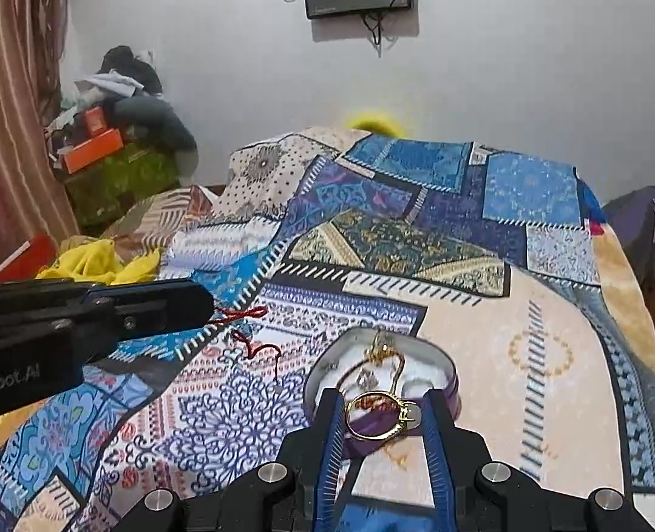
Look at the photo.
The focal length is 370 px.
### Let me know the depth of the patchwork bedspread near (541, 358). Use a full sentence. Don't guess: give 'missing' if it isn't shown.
Relative to the camera, the patchwork bedspread near (541, 358) sits at a depth of 24.2cm.

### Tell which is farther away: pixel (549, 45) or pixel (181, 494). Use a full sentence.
Of pixel (549, 45) and pixel (181, 494), the more distant from the viewpoint is pixel (549, 45).

